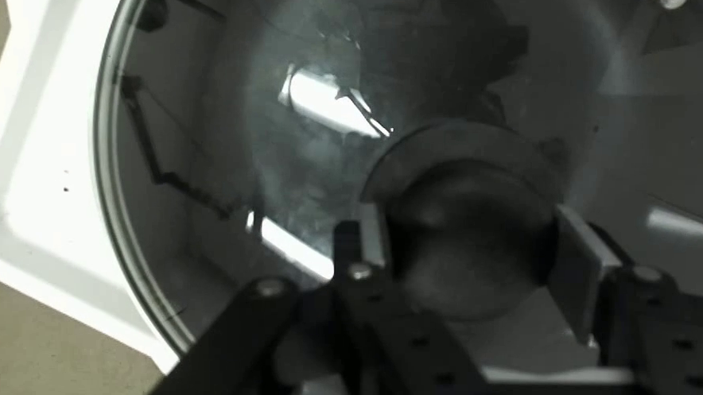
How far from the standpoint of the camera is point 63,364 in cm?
148.1

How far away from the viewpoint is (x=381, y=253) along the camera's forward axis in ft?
0.445

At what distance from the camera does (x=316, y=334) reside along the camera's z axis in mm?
116

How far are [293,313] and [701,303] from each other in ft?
0.288

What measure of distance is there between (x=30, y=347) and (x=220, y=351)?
161.4cm

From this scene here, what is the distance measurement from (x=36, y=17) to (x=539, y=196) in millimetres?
274

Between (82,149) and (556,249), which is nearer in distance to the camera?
(556,249)

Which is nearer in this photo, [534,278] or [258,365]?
[258,365]

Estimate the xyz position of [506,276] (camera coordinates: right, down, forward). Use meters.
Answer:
(0.041, 0.021, 0.154)

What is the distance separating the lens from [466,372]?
0.091 meters

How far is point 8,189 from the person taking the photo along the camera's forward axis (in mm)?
356

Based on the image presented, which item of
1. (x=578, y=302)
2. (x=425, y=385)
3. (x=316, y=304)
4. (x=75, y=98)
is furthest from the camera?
(x=75, y=98)

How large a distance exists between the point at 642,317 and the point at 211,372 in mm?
76

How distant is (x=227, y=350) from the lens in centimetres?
10.1

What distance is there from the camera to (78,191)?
0.350 m

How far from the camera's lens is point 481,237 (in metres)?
0.152

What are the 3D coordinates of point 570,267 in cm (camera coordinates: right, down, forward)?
(5.5, 1.8, 14.8)

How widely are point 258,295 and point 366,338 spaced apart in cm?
2.4

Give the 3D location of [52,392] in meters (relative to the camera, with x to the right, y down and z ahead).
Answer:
(-0.762, 0.497, 1.515)

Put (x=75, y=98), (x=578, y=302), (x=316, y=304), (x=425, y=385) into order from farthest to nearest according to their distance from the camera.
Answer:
(x=75, y=98) > (x=578, y=302) > (x=316, y=304) > (x=425, y=385)

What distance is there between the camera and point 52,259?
1.218ft

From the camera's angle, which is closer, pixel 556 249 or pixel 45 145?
pixel 556 249
